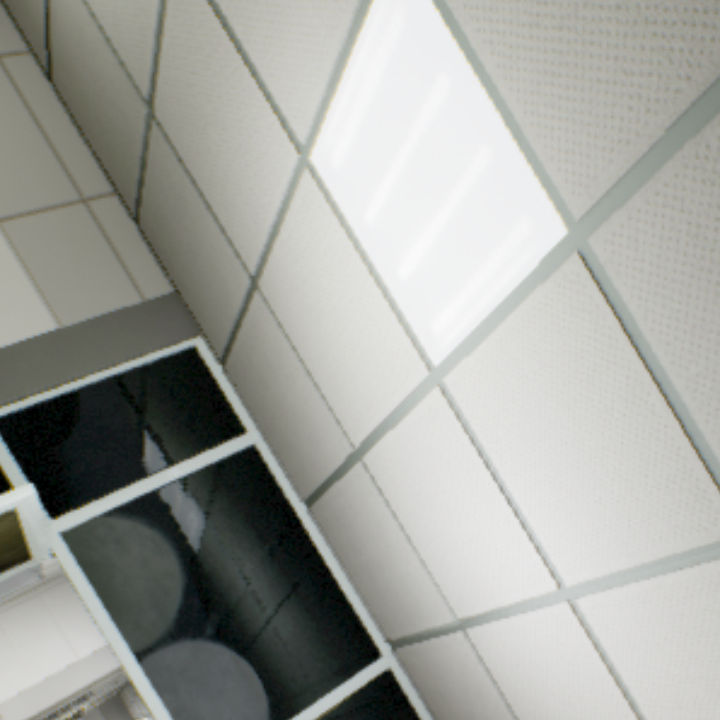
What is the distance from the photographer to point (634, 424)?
7.37 feet

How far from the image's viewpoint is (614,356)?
2.23 m

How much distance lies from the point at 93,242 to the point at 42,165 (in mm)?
538

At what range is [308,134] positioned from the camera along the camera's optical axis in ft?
10.6

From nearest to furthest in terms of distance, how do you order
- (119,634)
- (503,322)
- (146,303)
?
(503,322) < (119,634) < (146,303)

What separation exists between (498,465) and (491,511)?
26cm

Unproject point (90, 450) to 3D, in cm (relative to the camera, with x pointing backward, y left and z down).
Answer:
(-462, 146, 55)

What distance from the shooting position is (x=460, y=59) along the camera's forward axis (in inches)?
93.9

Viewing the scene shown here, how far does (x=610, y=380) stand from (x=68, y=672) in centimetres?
892

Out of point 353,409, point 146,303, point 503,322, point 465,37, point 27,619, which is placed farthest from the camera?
point 27,619

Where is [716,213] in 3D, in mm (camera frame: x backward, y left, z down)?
(-1812, -854, -343)

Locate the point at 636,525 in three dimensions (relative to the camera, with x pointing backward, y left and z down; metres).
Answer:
(-2.38, -0.91, 0.54)

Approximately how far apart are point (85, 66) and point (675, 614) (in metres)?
4.25

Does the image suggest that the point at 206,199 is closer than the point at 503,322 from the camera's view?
No

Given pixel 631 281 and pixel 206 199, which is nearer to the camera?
pixel 631 281

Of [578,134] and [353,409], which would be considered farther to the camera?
[353,409]

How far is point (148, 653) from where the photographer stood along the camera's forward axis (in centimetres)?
423

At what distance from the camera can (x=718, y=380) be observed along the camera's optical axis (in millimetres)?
1940

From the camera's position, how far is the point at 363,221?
3108 millimetres

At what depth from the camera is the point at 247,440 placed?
4895mm

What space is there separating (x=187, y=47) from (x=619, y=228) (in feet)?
7.86

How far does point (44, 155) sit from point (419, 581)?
3416 mm

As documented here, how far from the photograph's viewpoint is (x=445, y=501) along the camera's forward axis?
3358 millimetres
